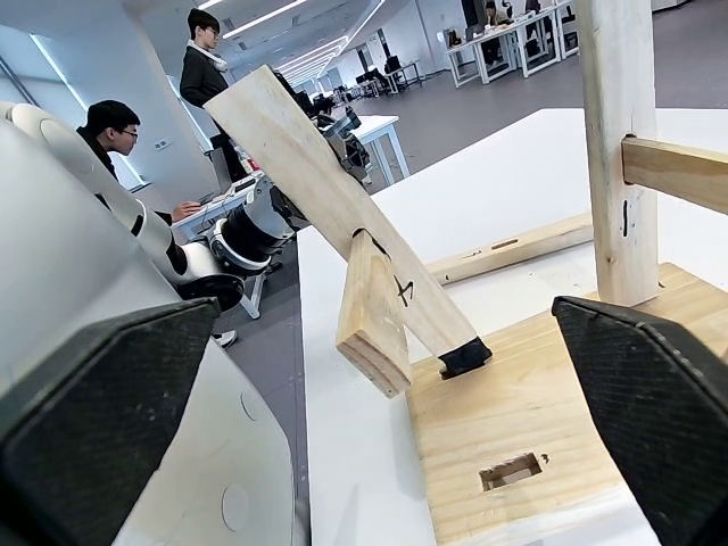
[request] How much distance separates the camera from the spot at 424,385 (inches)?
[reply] About 11.2 inches
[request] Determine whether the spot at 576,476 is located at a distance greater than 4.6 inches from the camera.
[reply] Yes
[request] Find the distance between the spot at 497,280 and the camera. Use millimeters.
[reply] About 396 millimeters
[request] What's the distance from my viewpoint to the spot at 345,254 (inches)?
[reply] About 8.5 inches
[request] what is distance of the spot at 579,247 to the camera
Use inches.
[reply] About 15.0 inches
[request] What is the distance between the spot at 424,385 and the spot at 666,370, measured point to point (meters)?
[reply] About 0.234 meters
